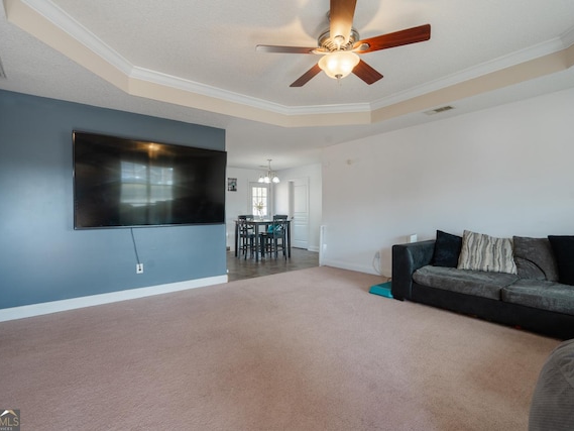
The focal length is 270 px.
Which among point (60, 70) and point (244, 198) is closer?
point (60, 70)

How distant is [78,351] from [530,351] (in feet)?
12.1

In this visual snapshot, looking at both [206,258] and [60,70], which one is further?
[206,258]

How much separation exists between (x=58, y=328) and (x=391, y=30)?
4235mm

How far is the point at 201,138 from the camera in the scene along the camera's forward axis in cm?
417

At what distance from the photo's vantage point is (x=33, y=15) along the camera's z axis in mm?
2007

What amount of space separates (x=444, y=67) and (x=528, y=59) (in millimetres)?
748

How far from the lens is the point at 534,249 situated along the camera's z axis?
312cm

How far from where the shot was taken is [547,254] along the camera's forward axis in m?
3.04

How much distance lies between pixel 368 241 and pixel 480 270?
1.94m

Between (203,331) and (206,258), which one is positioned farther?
(206,258)

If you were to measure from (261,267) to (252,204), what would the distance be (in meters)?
3.63

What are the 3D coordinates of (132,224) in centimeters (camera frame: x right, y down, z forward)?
(-203, 12, 351)

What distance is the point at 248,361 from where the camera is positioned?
6.73 ft

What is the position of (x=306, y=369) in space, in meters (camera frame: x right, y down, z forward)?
(0.13, 1.10, 1.95)

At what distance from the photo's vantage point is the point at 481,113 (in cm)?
373

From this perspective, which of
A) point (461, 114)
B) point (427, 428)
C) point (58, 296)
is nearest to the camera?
point (427, 428)

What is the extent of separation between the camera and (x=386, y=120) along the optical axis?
4134 millimetres

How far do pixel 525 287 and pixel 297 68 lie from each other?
127 inches

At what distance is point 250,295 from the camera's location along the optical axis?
370cm

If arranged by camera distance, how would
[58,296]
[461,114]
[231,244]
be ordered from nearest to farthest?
1. [58,296]
2. [461,114]
3. [231,244]

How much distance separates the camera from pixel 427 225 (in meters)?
4.28

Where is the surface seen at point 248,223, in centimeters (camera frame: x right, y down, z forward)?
(-94, 19, 658)
